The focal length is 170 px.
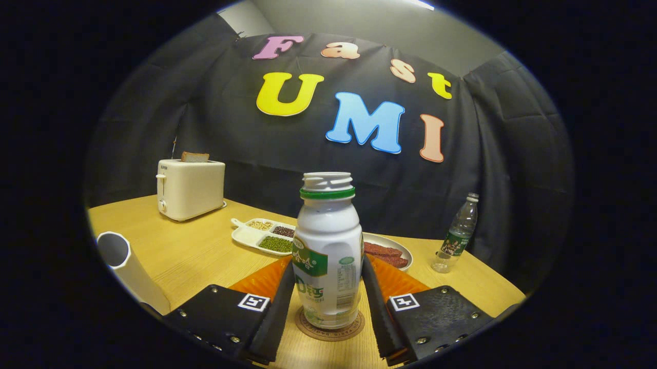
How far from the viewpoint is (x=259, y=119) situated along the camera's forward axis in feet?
2.553

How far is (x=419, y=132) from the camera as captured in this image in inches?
29.48

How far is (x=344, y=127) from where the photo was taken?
75.4 centimetres

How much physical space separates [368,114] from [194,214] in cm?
86.9

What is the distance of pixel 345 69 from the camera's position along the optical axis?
727mm

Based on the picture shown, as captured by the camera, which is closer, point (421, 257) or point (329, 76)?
point (421, 257)

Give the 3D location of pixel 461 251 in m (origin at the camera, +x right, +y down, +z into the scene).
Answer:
(0.310, 0.168, 0.289)

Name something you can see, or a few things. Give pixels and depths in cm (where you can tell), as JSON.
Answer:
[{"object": "tall white cup", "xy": [126, 266]}, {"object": "white juice bottle", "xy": [328, 251], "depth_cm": 10.0}, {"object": "cream toaster", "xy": [189, 188], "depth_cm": 35.9}, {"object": "round brown coaster", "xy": [354, 326]}, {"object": "orange mat", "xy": [262, 281], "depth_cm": 9.1}, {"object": "clear water bottle", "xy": [458, 236]}]

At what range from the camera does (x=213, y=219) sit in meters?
0.401

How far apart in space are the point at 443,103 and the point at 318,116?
775 millimetres

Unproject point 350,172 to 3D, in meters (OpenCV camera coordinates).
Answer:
(0.085, -0.099, 0.774)

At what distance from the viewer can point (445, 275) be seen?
293mm

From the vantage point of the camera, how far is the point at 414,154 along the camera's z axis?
30.01 inches

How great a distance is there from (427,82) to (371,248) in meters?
1.134

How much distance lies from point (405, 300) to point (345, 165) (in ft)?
2.418

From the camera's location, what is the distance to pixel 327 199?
10.3 centimetres

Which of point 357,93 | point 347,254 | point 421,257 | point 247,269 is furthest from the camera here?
point 357,93

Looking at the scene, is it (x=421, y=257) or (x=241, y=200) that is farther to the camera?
(x=241, y=200)
